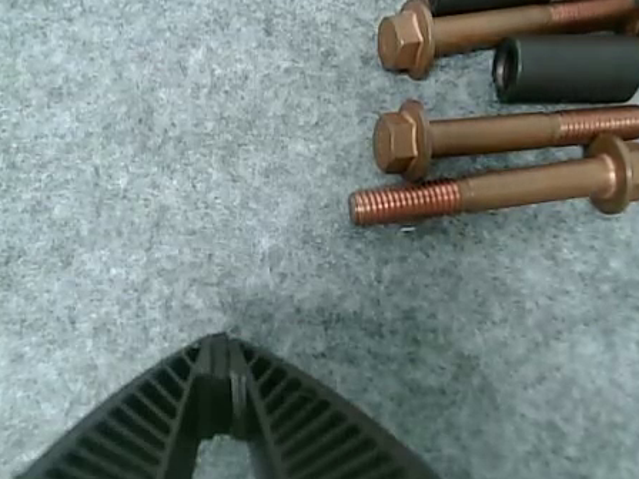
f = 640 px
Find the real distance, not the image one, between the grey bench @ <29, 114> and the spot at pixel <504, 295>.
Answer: 5.3 inches
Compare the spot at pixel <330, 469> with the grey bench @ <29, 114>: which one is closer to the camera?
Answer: the spot at pixel <330, 469>
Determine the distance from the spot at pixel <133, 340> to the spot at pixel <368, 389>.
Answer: 2.3 inches
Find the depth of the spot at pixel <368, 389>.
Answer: 6.2 inches
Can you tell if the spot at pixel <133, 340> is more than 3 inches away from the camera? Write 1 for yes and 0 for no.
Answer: 1
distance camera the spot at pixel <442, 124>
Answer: 6.6 inches
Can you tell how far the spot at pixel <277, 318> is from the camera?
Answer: 6.3 inches
